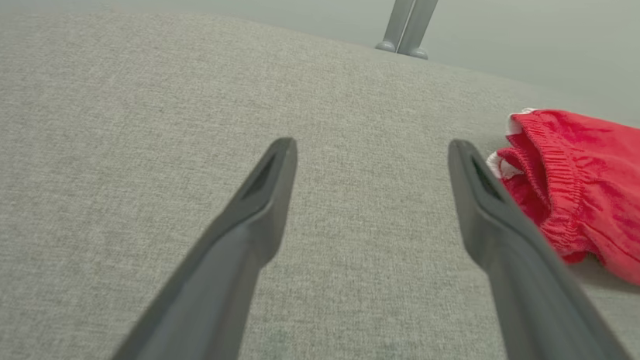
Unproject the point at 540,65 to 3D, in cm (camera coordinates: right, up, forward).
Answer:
(44.3, 22.8, 69.7)

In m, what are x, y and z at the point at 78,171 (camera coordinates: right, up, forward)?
(-0.130, 0.005, 0.217)

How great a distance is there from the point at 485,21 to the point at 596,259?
55.3 cm

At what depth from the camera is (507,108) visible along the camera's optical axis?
0.346 m

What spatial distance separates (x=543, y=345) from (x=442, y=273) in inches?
6.03

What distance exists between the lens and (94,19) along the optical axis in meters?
0.331

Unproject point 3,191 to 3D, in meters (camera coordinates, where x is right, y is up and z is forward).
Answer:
(-0.159, -0.005, 0.204)

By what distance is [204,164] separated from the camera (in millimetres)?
232

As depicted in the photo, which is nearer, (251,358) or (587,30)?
(251,358)

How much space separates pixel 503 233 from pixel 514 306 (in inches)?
0.56

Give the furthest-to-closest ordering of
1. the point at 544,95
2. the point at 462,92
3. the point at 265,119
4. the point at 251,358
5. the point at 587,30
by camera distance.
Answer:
the point at 587,30, the point at 544,95, the point at 462,92, the point at 265,119, the point at 251,358

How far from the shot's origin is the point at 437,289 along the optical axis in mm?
203

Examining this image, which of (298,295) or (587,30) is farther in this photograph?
(587,30)

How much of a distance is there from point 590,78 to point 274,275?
81.5 cm

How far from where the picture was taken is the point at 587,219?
208mm

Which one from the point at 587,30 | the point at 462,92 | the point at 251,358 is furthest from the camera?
the point at 587,30

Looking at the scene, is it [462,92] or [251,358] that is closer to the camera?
[251,358]

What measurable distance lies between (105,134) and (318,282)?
15.6 cm

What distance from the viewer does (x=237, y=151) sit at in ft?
0.797

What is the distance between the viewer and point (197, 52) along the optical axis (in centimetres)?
31.5

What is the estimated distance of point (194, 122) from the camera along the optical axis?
10.07 inches

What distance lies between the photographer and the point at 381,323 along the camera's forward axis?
0.188 meters

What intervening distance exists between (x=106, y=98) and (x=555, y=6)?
715 mm
